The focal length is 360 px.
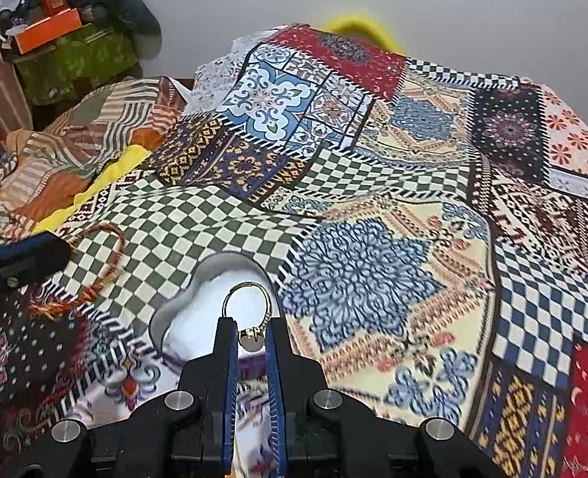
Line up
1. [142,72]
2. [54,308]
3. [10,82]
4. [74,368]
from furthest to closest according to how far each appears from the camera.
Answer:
[142,72] → [10,82] → [54,308] → [74,368]

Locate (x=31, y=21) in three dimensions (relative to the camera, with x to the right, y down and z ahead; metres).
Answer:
(-1.021, -0.901, 0.977)

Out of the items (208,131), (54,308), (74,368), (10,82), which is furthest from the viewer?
(10,82)

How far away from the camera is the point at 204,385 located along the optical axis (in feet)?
0.267

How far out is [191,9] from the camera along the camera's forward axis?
126.9 cm

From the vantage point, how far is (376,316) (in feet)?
0.857

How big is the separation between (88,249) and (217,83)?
0.357m

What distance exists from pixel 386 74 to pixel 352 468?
682 millimetres

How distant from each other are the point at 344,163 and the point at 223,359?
410 mm

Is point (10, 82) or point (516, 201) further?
point (10, 82)

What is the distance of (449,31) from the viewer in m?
1.048

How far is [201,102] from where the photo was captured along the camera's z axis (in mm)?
547

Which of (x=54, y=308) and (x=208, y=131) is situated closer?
(x=54, y=308)

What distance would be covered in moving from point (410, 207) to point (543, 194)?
270mm

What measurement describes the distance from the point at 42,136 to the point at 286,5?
98.1 cm

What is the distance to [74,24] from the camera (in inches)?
40.90

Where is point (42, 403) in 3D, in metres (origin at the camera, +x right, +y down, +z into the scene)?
(-0.187, 0.128, 0.205)

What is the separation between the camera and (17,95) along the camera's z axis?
1.241m

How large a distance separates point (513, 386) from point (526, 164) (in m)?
0.404

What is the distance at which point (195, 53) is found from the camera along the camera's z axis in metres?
1.429

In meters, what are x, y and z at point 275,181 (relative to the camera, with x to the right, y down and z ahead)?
(-0.022, -0.068, 0.430)

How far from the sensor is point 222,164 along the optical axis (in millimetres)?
456
